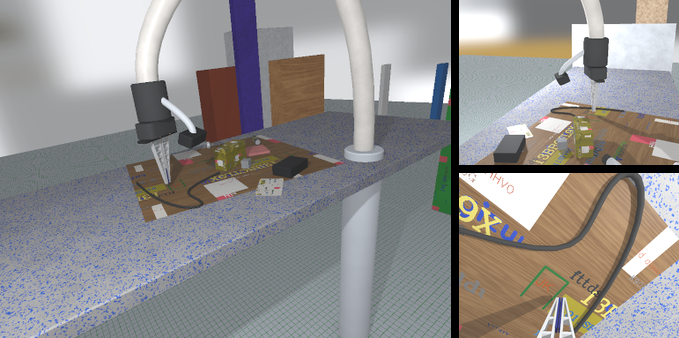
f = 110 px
[request] distance from camera to the surface at (549, 184)?
a: 9.6 centimeters
b: 6.2 centimeters
c: 4.0 centimeters
d: 14.9 centimeters
[reply] a
[request] Depth estimate for the surface at (559, 287), please.
a: 27.0 centimeters
b: 13.4 centimeters
[reply] b
[request] What's the camera's distance to the surface at (512, 223)?
a: 30.8 centimeters
b: 18.2 centimeters
c: 6.3 centimeters
d: 10.8 centimeters
[reply] d
